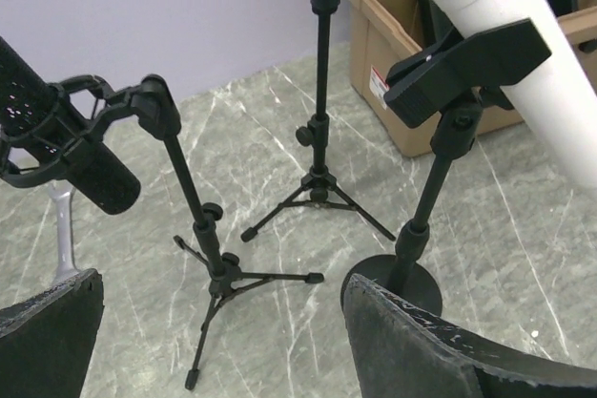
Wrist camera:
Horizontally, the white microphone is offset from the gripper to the right.
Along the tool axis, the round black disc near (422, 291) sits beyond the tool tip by 15.9 cm.
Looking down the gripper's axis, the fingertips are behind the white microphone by 10.8 cm.
